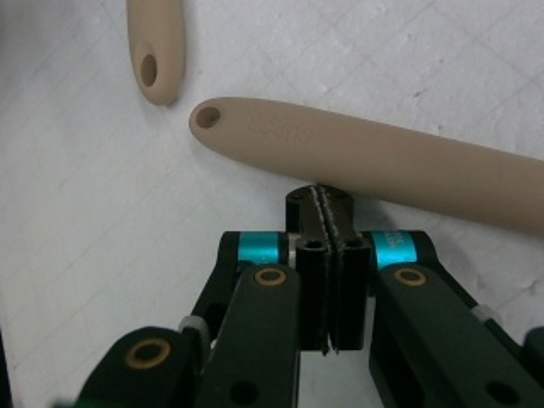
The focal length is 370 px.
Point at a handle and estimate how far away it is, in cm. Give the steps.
Location: (429, 170)
Edge pixels: (410, 207), (427, 135)
Apparent size = √((427 − 410)² + (207 − 135)²) = 74 px
Physical size ≈ 1.9 cm
Distance = focal length × physical size ÷ apparent size = 370 × 1.9 ÷ 74 = 9.5 cm
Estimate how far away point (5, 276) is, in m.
0.178
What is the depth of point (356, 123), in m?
0.104
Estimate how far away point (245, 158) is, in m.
0.118
